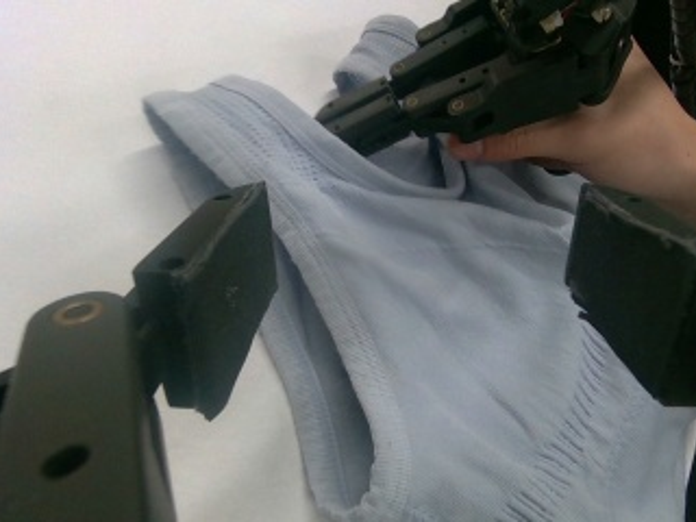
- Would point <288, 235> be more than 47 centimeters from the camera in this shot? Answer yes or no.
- No.
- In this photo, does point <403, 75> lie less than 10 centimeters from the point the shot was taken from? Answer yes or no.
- No.
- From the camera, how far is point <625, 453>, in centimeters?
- 22.1 centimeters.
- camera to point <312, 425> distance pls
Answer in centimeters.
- 18.2 centimeters.
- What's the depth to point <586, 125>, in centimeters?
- 20.9 centimeters.
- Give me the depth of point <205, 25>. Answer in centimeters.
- 31.0 centimeters.
